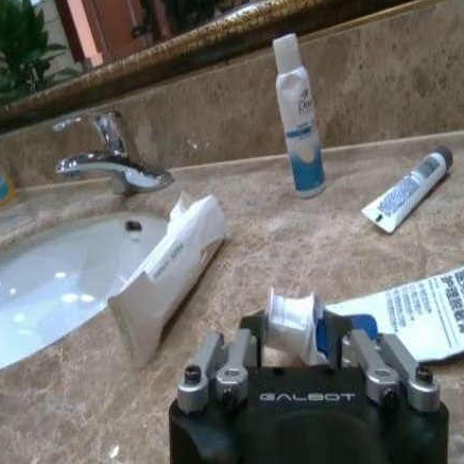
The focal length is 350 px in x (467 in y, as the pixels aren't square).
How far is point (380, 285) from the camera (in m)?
0.26
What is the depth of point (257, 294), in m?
0.29
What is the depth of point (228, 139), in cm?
60.8
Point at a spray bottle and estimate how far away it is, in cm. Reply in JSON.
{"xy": [297, 120], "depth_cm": 38.7}
